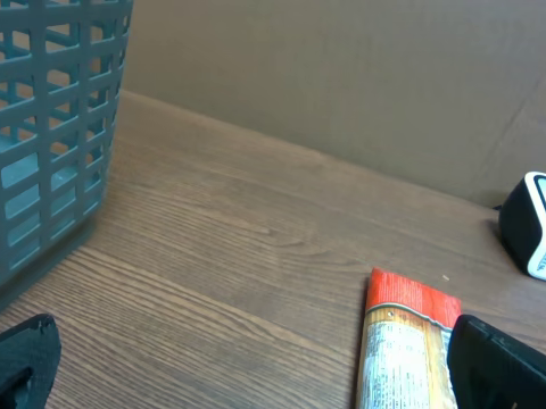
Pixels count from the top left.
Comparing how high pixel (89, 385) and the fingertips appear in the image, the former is lower.
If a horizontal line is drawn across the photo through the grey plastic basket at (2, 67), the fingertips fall below it.
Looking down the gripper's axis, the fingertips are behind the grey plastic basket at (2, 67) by 0.110 m.
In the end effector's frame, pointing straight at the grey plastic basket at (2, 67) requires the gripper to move up.
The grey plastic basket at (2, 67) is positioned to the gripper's left.
